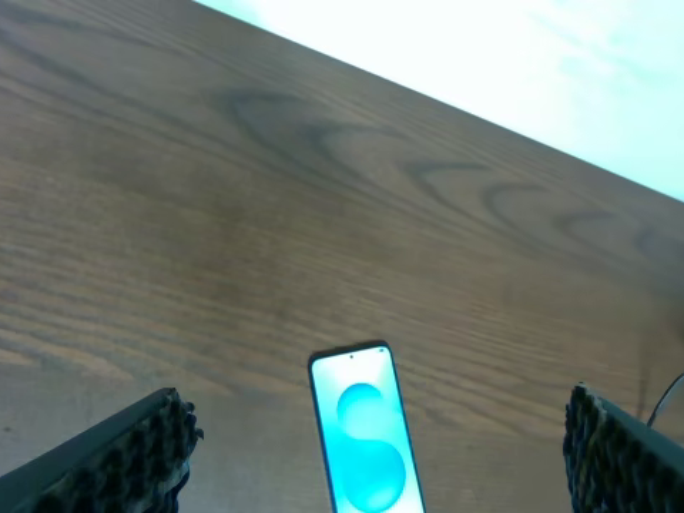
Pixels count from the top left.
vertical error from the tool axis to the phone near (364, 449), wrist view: 235 mm down
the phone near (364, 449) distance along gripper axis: 199 mm
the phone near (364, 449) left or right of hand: left
